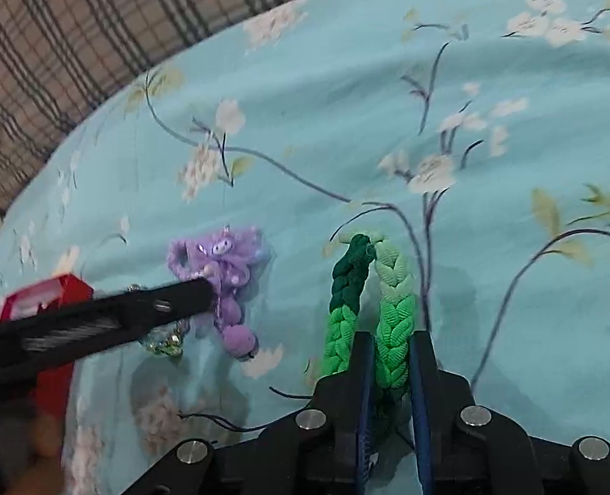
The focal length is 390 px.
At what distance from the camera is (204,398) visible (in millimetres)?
197

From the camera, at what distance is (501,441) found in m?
0.06

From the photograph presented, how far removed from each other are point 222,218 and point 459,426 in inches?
8.23

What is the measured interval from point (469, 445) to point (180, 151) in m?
0.29

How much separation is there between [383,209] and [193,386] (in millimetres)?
142

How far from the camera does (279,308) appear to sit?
197 millimetres

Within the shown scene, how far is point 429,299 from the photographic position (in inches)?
5.63

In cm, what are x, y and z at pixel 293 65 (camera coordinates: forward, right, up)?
(25.8, -1.3, 12.9)

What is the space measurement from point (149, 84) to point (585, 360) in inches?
15.83

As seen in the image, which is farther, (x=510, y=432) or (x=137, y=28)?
(x=137, y=28)

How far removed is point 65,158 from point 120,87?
11.0cm

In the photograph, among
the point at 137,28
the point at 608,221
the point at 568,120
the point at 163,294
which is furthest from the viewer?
the point at 137,28

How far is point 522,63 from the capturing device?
0.16 m

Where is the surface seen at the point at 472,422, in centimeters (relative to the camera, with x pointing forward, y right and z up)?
(6.9, 3.3, -3.6)

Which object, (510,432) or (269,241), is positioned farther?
(269,241)

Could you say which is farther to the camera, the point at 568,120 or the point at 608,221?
the point at 568,120

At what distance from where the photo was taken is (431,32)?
0.668 ft

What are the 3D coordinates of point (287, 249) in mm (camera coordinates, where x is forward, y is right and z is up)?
(212, -10, -1)

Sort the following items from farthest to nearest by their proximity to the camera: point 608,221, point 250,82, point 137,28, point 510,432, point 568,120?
point 137,28, point 250,82, point 568,120, point 608,221, point 510,432

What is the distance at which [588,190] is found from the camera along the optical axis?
0.12 meters

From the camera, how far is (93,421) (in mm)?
223

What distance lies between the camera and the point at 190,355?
0.712 feet

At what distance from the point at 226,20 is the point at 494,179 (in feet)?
1.03
